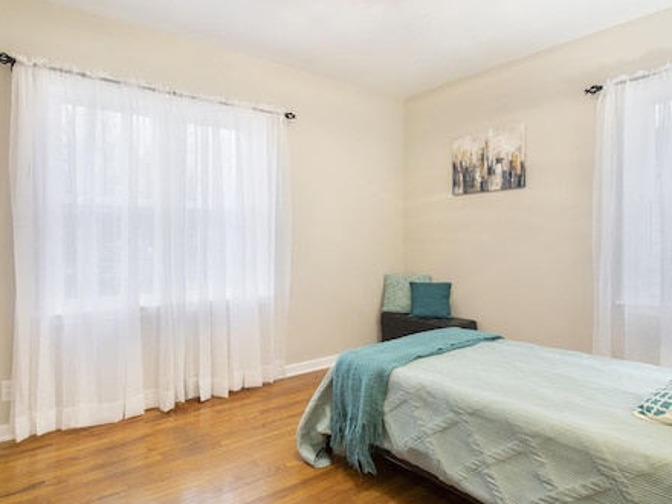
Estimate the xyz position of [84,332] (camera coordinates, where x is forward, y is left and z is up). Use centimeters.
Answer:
(242, 160, -51)

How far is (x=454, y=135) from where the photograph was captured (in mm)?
4011

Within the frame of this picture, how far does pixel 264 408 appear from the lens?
9.56ft

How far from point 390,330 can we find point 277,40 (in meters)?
2.81

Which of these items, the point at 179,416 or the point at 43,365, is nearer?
the point at 43,365

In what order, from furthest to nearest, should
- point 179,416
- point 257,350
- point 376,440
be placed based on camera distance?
point 257,350, point 179,416, point 376,440

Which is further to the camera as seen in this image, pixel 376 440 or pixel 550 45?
pixel 550 45

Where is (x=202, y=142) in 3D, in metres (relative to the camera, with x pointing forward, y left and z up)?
(2.88, 1.02, 0.82)

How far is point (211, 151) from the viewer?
295cm

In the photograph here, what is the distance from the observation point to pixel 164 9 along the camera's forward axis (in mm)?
2435

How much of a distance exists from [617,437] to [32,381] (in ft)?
9.30

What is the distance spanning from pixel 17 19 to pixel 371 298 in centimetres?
364

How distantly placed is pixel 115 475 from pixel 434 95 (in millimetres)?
4079

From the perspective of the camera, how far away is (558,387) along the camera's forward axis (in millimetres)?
1893

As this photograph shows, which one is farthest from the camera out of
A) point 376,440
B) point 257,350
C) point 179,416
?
point 257,350

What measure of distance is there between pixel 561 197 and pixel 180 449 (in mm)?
3237

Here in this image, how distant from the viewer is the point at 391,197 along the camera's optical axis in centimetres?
440

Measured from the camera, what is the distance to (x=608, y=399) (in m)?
1.77

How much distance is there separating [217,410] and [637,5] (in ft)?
12.7

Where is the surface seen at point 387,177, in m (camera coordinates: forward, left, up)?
(4.33, -0.51, 0.80)

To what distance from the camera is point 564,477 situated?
1497 mm

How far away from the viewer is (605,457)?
142 centimetres

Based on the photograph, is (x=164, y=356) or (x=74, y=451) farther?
(x=164, y=356)
